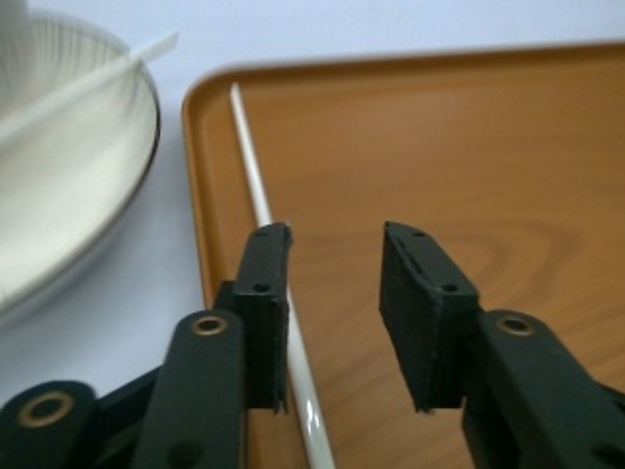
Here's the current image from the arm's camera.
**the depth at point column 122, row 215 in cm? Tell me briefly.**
13.4cm.

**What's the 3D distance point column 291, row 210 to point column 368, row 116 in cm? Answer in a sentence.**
I get 7.6cm.

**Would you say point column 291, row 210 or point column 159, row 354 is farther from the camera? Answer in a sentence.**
Point column 291, row 210 is deeper.

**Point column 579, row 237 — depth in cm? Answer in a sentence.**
That's 18.8cm.

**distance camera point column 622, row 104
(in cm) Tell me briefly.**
25.1cm from the camera.

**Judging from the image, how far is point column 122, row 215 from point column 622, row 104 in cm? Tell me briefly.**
Around 27.5cm.

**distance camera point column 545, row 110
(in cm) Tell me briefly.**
About 24.0cm from the camera.

